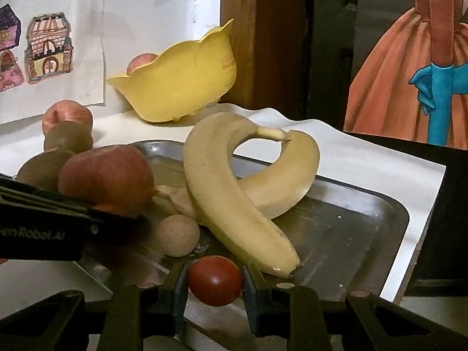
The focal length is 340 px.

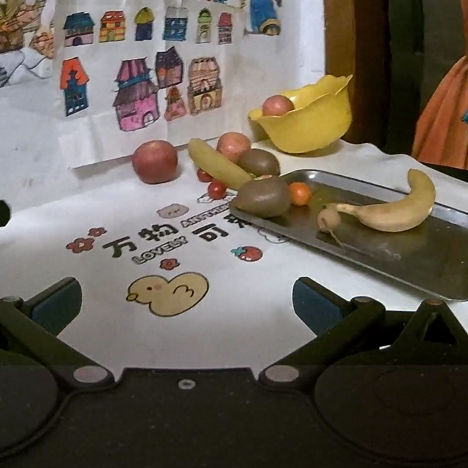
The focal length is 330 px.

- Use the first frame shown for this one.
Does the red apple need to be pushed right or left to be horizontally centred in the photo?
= right
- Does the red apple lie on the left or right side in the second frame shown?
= left
